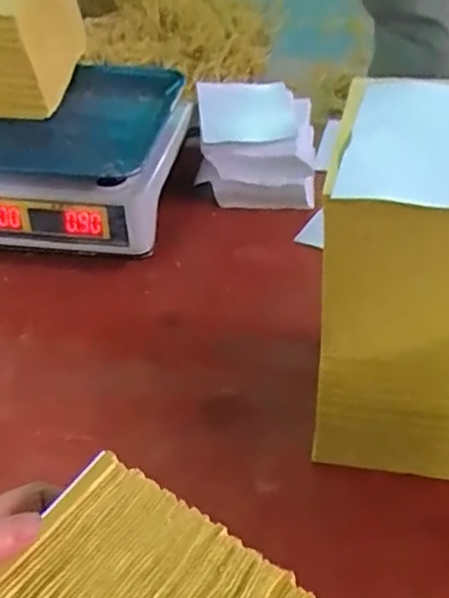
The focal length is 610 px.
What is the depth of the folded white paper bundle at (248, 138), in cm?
77.1
